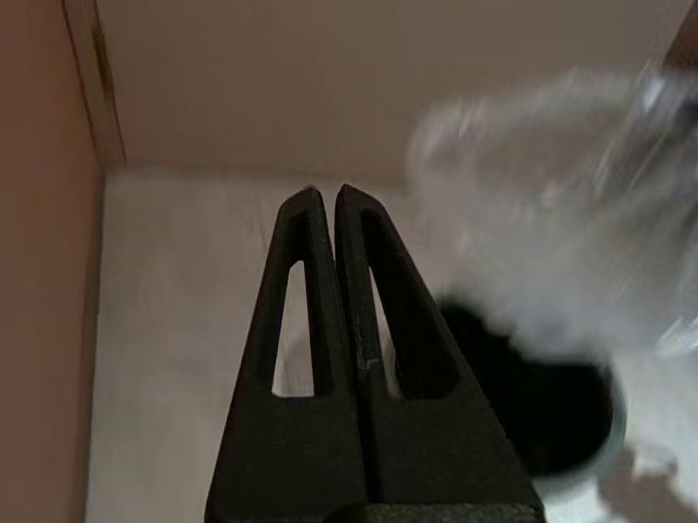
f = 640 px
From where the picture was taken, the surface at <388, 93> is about 1.2 m away.
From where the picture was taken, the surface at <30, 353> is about 0.6 m away.
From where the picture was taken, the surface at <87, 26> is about 1.1 m away.
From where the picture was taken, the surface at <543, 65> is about 1.3 m away.
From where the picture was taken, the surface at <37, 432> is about 0.6 m away.
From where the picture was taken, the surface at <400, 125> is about 1.3 m away.
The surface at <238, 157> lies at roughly 1.3 m from the camera.
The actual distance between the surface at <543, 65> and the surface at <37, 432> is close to 1.1 m.
